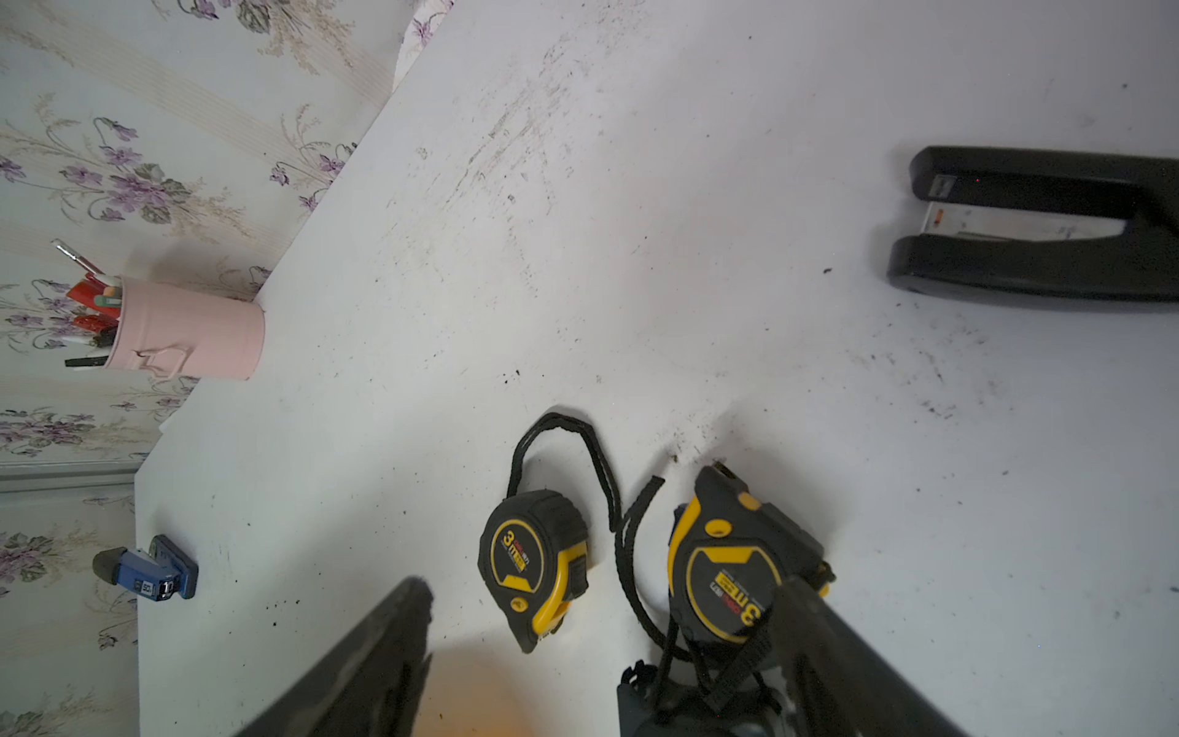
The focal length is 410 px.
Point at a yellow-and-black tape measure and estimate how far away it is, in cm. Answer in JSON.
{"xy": [534, 543], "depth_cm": 22.0}
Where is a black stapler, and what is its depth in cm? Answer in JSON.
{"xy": [1058, 226], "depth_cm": 14.1}
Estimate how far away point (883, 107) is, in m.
0.192
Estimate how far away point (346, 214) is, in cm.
43.0
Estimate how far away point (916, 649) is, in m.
0.164
